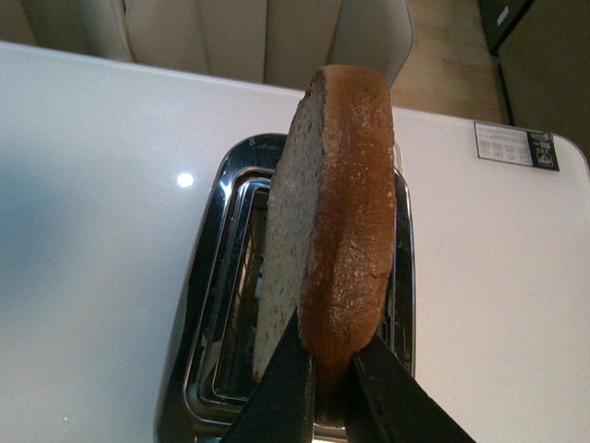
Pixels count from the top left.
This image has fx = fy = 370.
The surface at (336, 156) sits 8.2 cm from the camera.
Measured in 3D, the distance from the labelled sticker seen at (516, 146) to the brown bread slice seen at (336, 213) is 62.8 cm.
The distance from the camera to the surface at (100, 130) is 50.8 cm.
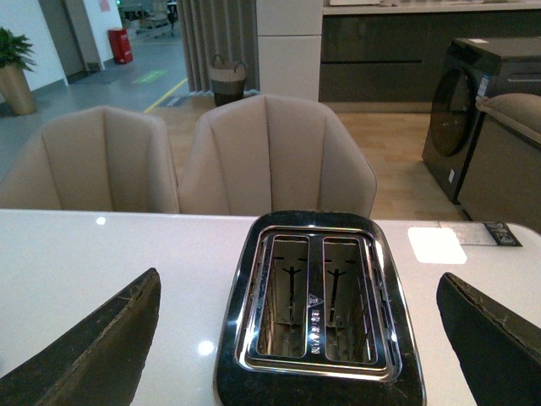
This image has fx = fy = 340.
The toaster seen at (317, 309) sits 28.7 cm from the camera.
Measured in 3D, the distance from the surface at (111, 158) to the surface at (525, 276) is 94.4 cm.
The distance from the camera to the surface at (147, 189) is 84.6 cm.
